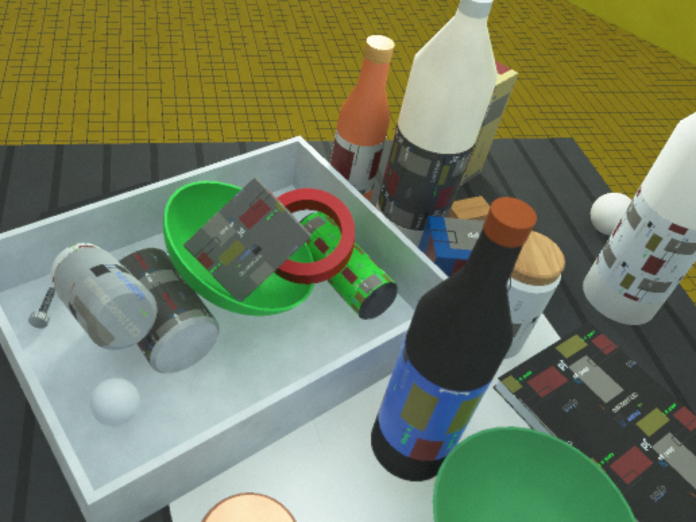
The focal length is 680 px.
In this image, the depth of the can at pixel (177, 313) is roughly 0.62 m.
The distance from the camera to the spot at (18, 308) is 0.69 m.
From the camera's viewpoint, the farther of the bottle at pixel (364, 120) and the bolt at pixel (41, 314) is the bottle.
